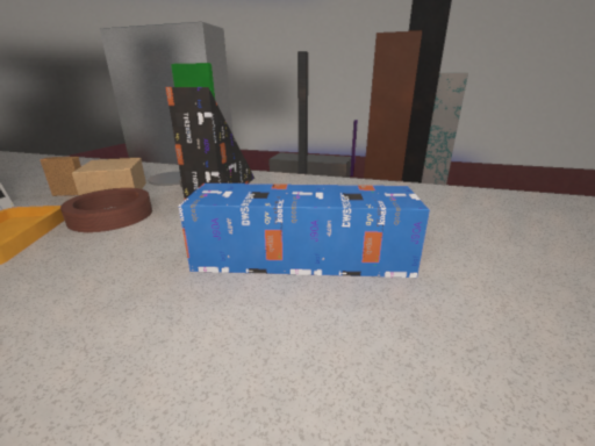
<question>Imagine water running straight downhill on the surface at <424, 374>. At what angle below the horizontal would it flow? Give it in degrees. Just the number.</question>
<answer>0</answer>
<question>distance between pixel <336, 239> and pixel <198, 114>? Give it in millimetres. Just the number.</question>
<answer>263</answer>
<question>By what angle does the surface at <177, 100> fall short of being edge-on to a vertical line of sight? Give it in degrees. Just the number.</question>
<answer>0</answer>
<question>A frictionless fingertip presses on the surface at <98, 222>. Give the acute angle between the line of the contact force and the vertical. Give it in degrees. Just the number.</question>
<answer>90</answer>
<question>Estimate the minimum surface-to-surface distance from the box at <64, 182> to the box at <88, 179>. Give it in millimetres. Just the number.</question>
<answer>7</answer>
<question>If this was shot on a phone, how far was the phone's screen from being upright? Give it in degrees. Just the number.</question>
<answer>24</answer>
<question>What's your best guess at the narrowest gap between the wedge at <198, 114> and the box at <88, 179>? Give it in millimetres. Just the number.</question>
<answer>83</answer>
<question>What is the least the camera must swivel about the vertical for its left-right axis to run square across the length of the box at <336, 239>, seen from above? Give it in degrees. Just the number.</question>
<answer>87</answer>
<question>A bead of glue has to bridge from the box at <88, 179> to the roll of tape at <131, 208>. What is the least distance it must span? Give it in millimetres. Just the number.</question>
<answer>19</answer>
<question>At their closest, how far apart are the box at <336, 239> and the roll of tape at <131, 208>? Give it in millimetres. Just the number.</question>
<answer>117</answer>
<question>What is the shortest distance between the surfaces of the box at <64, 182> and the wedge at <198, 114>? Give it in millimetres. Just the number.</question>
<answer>177</answer>
